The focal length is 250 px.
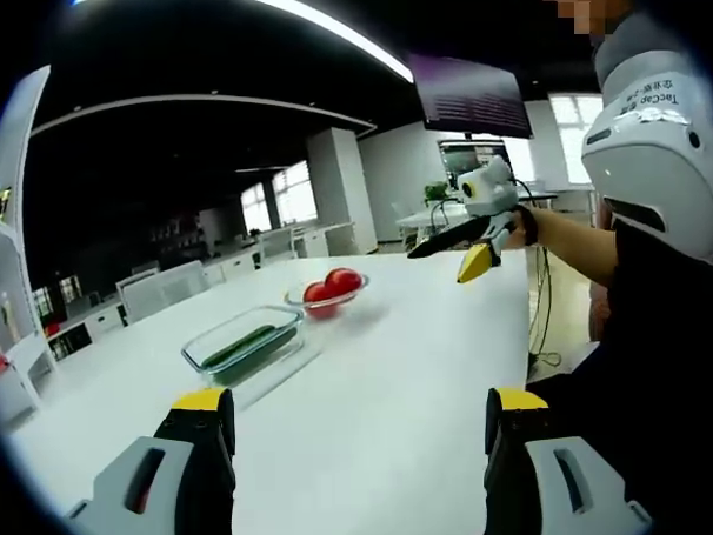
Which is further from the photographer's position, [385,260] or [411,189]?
[411,189]

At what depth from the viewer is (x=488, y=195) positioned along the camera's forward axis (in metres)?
0.300

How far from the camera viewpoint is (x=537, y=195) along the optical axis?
2.171ft

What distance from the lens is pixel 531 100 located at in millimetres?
2717

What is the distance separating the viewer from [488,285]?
1.520 feet

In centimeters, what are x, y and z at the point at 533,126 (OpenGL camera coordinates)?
(301.5, 241.3, -289.0)

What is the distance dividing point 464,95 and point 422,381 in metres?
0.957

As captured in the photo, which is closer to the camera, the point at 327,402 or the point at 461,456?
the point at 461,456

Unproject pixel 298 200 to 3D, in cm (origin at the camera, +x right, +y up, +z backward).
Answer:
(-120.3, 138.4, -489.2)

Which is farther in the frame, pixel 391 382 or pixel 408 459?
pixel 391 382

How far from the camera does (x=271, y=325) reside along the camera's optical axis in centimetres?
43.7

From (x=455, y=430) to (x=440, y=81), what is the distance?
991 millimetres

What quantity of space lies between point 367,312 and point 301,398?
24.1 cm

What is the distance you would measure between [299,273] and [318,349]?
2.020 ft

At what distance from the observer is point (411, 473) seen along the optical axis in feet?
0.469

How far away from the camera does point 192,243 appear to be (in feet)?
10.664

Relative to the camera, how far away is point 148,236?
2648 millimetres

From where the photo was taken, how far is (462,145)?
84.2cm

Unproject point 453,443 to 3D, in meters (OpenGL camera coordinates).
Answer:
(0.083, -0.152, -0.161)

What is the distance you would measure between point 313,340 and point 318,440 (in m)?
0.219

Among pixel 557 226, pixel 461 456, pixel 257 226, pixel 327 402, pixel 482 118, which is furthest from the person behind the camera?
pixel 257 226

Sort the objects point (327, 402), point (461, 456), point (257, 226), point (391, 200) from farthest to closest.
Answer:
point (391, 200) → point (257, 226) → point (327, 402) → point (461, 456)

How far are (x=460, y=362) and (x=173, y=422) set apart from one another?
290 millimetres
